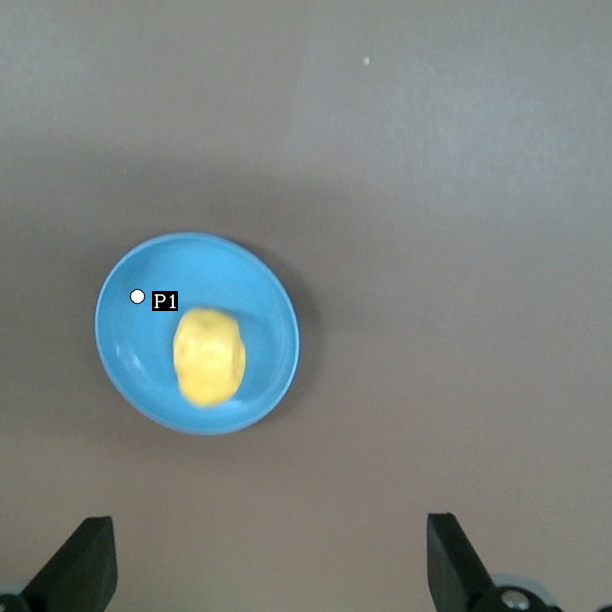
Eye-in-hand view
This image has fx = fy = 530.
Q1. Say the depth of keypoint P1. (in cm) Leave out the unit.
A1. 51.1

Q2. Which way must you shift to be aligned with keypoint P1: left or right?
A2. left

